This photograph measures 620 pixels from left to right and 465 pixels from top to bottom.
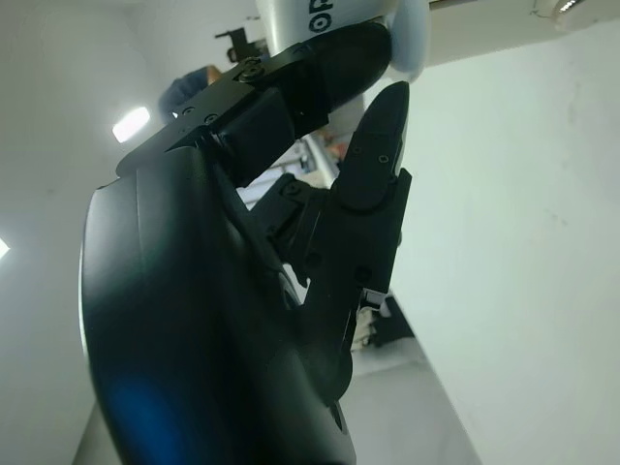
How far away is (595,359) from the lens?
0.202 metres

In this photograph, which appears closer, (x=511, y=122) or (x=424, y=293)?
(x=511, y=122)

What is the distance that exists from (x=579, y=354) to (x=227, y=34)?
403.1 cm

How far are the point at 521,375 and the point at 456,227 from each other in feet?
0.555

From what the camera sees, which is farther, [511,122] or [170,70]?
[170,70]

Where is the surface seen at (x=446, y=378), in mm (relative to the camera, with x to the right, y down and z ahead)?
(267, 286, 534)

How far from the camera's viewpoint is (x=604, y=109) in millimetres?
148

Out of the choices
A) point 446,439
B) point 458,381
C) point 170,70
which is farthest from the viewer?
point 170,70

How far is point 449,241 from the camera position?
35.8 centimetres

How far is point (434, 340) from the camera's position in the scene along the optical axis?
1.756 ft

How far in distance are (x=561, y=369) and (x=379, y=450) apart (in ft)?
4.418

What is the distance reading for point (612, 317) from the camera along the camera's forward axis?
0.586ft

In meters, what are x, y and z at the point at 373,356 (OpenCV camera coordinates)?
(0.416, 0.777, 1.690)

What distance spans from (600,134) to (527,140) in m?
0.050

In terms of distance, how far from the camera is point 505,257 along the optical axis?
266 millimetres

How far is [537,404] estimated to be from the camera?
29.0 cm

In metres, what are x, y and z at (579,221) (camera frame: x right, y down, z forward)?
(0.180, -0.002, 0.183)

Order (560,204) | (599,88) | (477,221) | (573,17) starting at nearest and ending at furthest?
(573,17) < (599,88) < (560,204) < (477,221)

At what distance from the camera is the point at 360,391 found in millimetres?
1527

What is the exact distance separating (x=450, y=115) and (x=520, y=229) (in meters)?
0.123

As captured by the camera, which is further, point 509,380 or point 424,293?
point 424,293

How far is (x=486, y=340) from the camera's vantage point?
34.8cm

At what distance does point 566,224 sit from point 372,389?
1598mm
